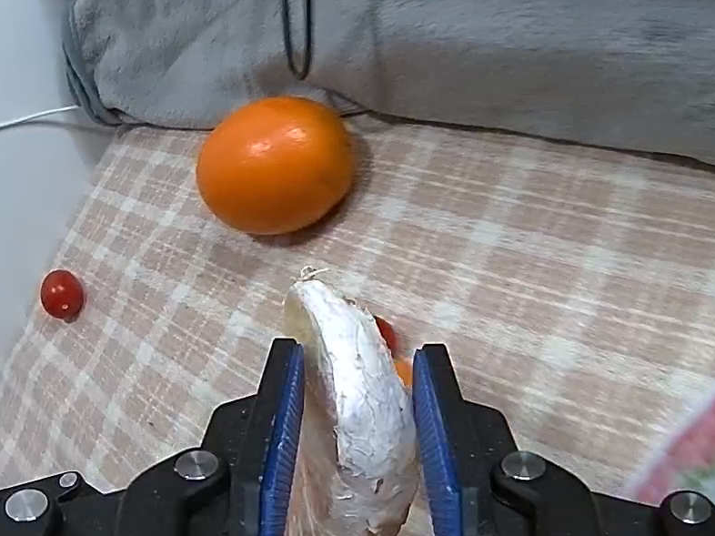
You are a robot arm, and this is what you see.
Edge to edge, the large orange at 274,166 spans 7.5 centimeters.
